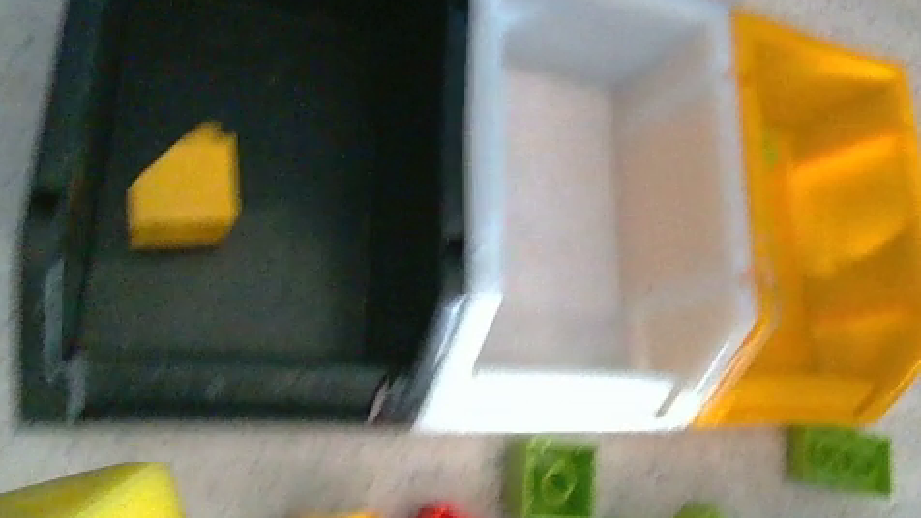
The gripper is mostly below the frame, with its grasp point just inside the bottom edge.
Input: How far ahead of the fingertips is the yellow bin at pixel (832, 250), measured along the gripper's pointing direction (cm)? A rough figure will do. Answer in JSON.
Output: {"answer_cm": 29}
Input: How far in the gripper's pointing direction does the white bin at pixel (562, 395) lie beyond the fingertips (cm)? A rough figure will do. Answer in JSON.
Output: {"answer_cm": 16}
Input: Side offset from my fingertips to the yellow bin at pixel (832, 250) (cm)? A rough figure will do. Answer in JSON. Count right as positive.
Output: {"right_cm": 15}
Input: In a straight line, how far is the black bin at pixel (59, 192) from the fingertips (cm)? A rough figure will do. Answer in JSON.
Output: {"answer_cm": 16}
